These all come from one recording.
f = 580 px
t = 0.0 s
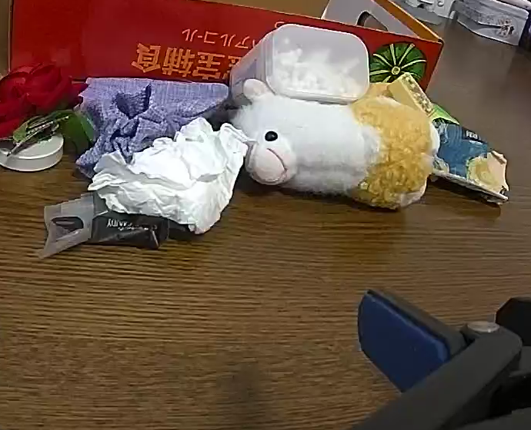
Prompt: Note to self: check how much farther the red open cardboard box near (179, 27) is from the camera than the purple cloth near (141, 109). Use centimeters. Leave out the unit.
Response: 7.7

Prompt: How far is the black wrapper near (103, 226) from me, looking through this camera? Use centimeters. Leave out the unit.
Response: 25.3

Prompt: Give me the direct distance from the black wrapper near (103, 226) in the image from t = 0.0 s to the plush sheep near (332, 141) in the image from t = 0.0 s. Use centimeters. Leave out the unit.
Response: 13.2

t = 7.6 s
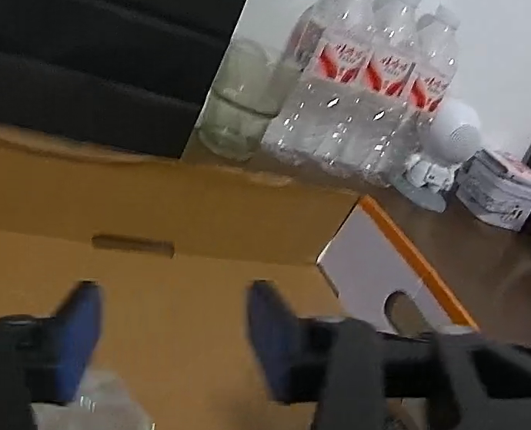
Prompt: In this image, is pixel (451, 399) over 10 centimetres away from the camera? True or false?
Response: false

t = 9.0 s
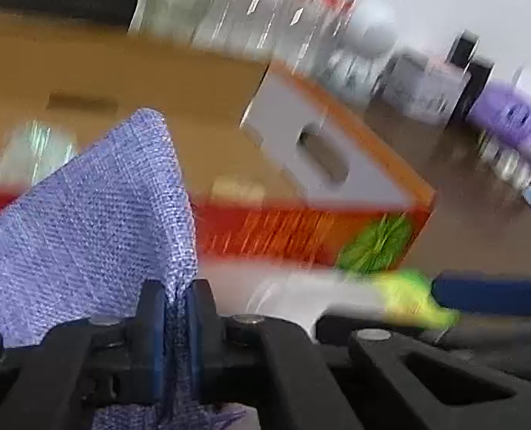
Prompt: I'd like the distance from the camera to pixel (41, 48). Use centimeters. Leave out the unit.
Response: 40.1

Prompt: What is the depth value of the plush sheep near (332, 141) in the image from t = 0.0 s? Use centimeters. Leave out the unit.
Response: 31.1

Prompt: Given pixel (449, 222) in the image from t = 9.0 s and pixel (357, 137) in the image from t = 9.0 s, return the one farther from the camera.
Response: pixel (449, 222) in the image from t = 9.0 s

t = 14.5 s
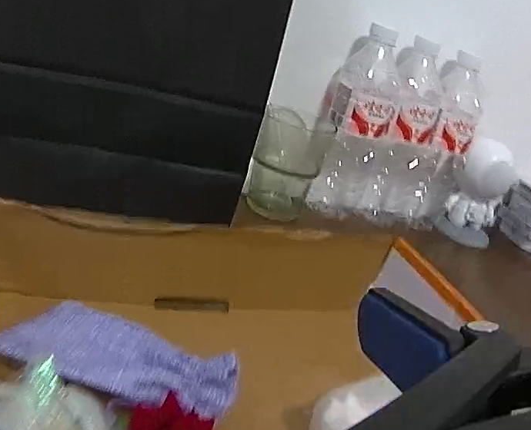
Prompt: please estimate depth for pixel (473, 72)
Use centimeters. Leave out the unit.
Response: 66.1

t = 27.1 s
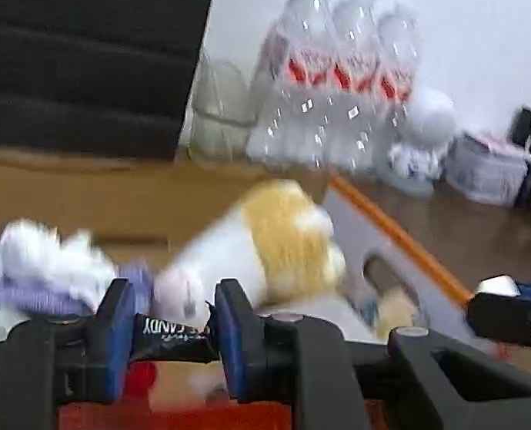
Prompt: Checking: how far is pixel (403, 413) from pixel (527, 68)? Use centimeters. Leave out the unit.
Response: 87.3

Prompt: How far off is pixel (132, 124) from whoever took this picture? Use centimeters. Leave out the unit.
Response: 52.6

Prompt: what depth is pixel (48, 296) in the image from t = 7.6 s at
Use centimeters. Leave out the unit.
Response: 31.1

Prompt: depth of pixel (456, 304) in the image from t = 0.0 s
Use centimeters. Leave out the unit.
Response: 29.0

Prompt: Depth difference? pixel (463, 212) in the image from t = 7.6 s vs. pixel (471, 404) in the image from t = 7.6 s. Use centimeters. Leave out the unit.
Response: 68.4

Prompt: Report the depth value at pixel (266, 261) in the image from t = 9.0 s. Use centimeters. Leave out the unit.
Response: 31.3

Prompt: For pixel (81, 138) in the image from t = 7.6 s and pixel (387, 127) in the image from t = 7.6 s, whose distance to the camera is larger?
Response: pixel (387, 127) in the image from t = 7.6 s

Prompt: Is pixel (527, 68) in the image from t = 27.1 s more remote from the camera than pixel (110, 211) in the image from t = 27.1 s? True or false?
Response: true

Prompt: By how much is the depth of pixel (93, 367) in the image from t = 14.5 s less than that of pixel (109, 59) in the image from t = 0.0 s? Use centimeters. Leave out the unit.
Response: 7.1

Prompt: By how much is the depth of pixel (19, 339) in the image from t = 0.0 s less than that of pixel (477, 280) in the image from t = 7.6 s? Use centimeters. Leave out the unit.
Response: 38.8

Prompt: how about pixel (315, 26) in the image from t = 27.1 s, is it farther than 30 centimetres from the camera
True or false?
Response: true

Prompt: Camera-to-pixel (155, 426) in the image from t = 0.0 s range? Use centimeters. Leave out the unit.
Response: 19.1

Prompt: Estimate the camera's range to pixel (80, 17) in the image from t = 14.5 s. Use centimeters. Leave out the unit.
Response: 44.1

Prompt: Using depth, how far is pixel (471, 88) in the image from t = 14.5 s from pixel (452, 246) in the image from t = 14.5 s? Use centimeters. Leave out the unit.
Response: 19.6

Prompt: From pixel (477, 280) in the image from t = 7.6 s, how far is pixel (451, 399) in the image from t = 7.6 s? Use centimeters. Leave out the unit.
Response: 54.8

